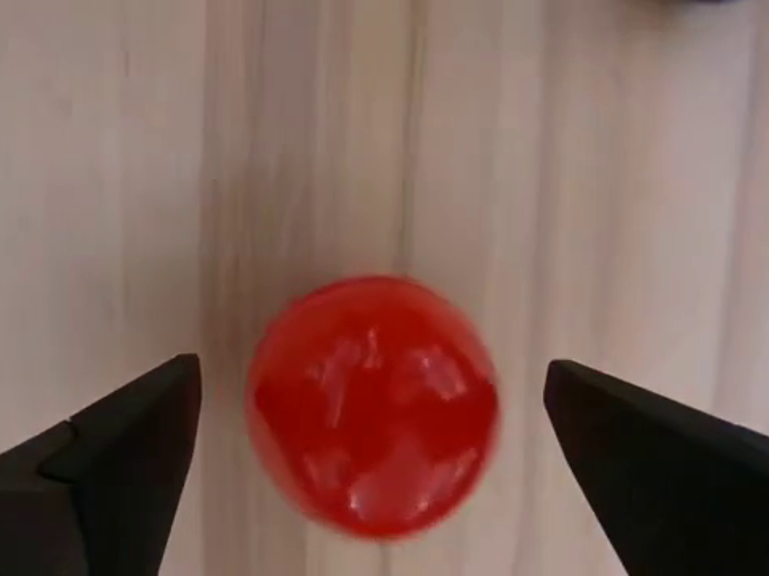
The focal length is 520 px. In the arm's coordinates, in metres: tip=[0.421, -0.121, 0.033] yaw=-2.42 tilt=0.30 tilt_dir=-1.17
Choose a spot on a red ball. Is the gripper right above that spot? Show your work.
Red ball: at (374, 405)
Where the gripper would land: (372, 382)
Gap right in the picture: about -0.001 m
Gap up in the picture: about -0.002 m
Picture right, in the arm's axes = (cos(yaw), sin(yaw)) = (cos(-2.42), sin(-2.42)) = (-0.751, -0.661)
Picture up, in the arm's axes = (-sin(yaw), cos(yaw)) = (0.661, -0.751)
Move = gap right * picture right + gap up * picture up = -0.001 * (-0.751, -0.661) + (-0.002) * (0.661, -0.751) = (-0.001, 0.002) m
Goal = tip + move = (0.421, -0.121) + (-0.001, 0.002) = (0.420, -0.119) m
Length of the move = sqrt((-0.001)^2 + 0.002^2) = 0.002 m
Lined up (within 0.02 m)? 0.002 < 0.02, so yes
